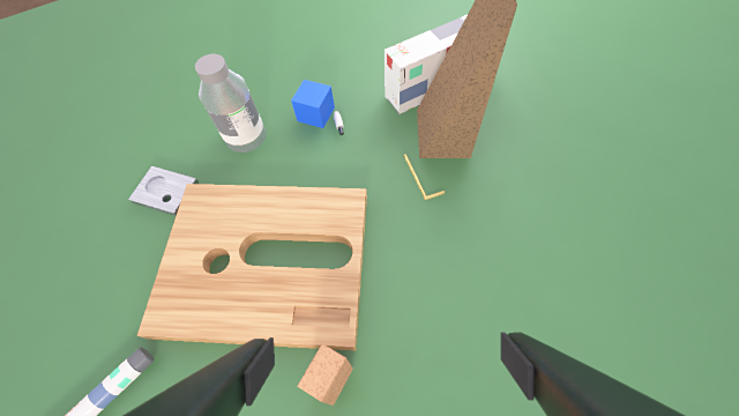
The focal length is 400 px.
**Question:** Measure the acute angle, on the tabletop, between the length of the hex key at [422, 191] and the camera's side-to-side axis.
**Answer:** 71°

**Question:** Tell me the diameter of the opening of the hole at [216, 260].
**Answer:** 0.03 meters

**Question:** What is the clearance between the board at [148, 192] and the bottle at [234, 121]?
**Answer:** 0.06 meters

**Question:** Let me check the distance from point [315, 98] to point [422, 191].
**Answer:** 0.17 meters

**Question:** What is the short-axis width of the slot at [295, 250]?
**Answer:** 0.04 meters

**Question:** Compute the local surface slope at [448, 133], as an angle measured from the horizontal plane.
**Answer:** 90°

